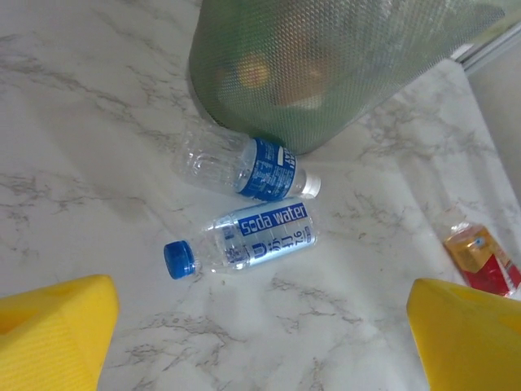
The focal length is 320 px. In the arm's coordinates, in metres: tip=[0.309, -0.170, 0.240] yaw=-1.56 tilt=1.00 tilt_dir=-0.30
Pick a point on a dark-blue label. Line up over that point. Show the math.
Dark-blue label: pixel (270, 181)
Where the gripper would land: (154, 319)
Gap right in the picture ≈ 0.088 m
Gap up in the picture ≈ 0.132 m
Picture right, in the arm's axes = (cos(yaw), sin(yaw)) = (cos(-1.56), sin(-1.56)) = (0.011, -1.000)
Picture up, in the arm's axes = (-sin(yaw), cos(yaw)) = (1.000, 0.011)
Move = gap right × picture right + gap up × picture up = 0.088 × (0.011, -1.000) + 0.132 × (1.000, 0.011) = (0.133, -0.087) m
Goal = tip + move = (0.309, -0.170) + (0.133, -0.087) = (0.442, -0.257) m
Distance to move = √(0.133² + (-0.087)²) = 0.159 m
Lined up already (within 0.02 m)? 0.159 ≥ 0.02, so no
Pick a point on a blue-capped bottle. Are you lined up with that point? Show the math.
Blue-capped bottle: pixel (250, 236)
Where the gripper would land: (154, 319)
Gap right in the picture ≈ 0.068 m
Gap up in the picture ≈ 0.071 m
Picture right, in the arm's axes = (cos(yaw), sin(yaw)) = (cos(-1.56), sin(-1.56)) = (0.011, -1.000)
Picture up, in the arm's axes = (-sin(yaw), cos(yaw)) = (1.000, 0.011)
Move = gap right × picture right + gap up × picture up = 0.068 × (0.011, -1.000) + 0.071 × (1.000, 0.011) = (0.072, -0.067) m
Goal = tip + move = (0.309, -0.170) + (0.072, -0.067) = (0.381, -0.237) m
Distance to move = √(0.072² + (-0.067)²) = 0.098 m
Lined up (within 0.02 m)? 0.098 ≥ 0.02, so no
